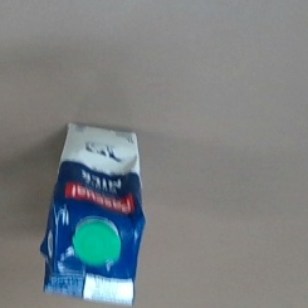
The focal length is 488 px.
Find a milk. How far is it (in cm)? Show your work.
Location: (95, 222)
Opposite edges: (51, 207), (144, 220)
Span in the image = sqrt((144 - 51)^2 + (220 - 207)^2) = 94 px
Actual span ≈ 7.0 cm
Distance = focal length * actual span / span in the image = 488 * 7.0 / 94 = 36.3 cm
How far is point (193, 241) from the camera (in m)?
0.583
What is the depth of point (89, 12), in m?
0.497
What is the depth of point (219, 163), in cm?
55.2
